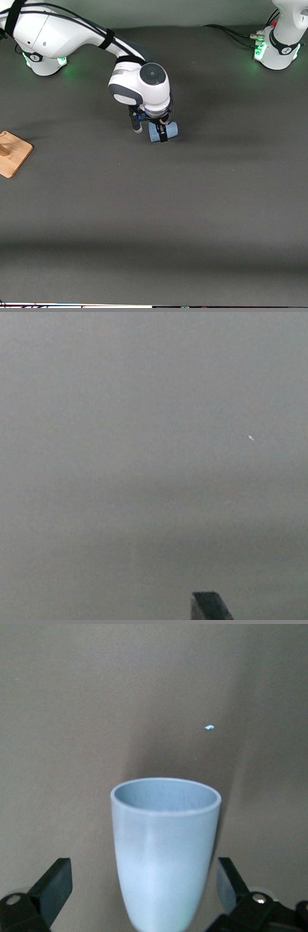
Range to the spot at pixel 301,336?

around 0.605 m

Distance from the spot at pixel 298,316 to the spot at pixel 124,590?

around 0.363 m

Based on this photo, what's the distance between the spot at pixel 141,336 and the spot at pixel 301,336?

around 0.175 m

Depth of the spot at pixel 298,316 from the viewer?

around 0.600 m

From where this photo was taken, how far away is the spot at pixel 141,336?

around 0.578 m

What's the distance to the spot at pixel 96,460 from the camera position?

around 0.599 m

